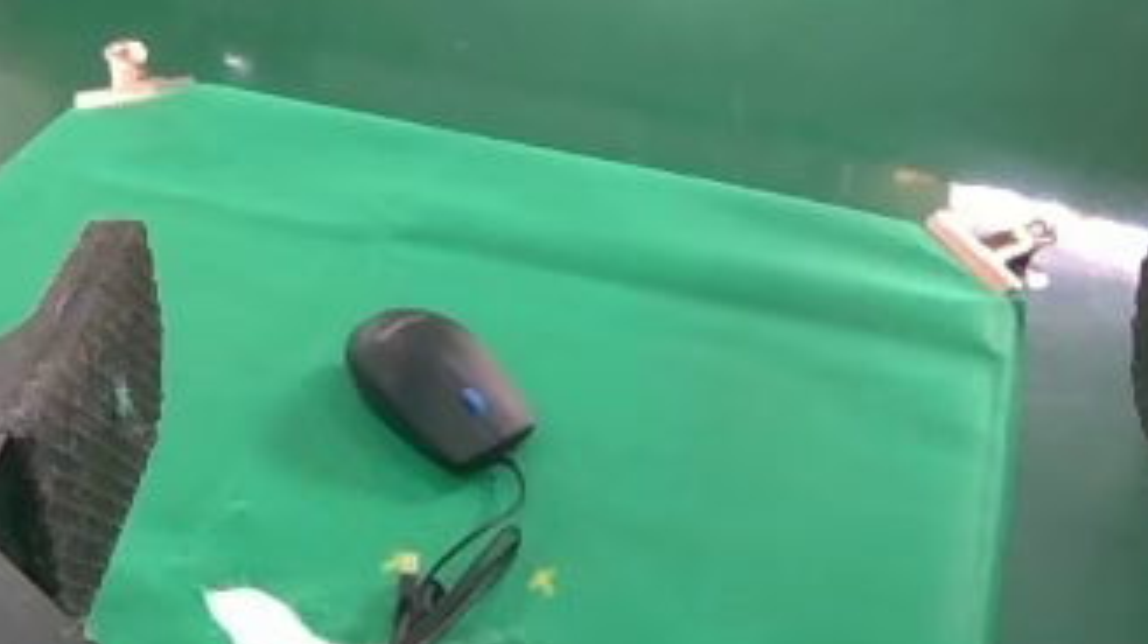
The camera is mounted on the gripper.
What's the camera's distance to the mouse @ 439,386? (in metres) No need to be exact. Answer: It's about 0.70m away.
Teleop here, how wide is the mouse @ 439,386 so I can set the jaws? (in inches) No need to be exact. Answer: My estimate is 2in.
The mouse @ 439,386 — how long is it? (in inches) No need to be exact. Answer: Roughly 4in at its longest.
